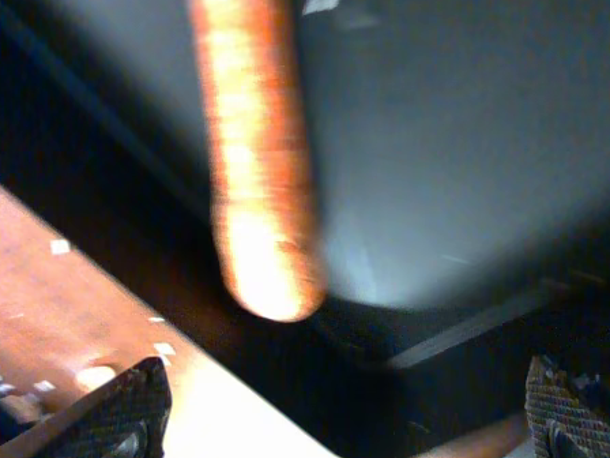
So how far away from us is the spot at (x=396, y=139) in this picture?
14.7cm.
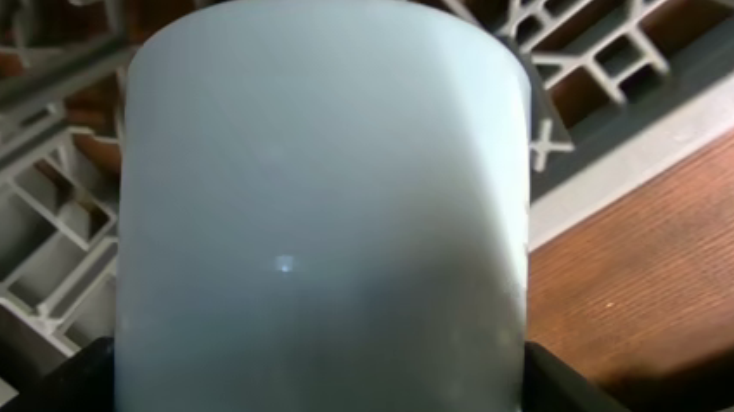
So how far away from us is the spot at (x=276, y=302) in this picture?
6.8cm.
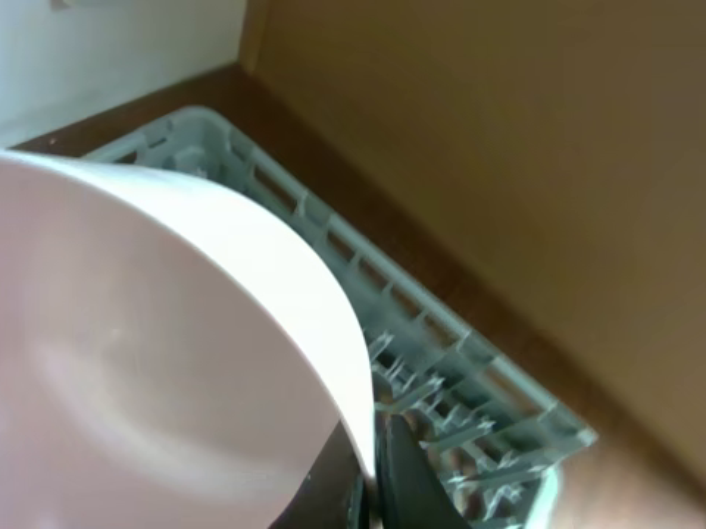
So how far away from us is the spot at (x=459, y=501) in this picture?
40.4cm.
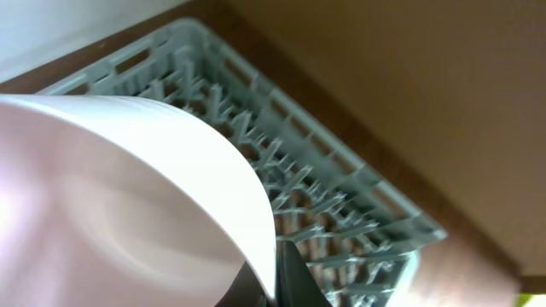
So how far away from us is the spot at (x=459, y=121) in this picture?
40.9cm.
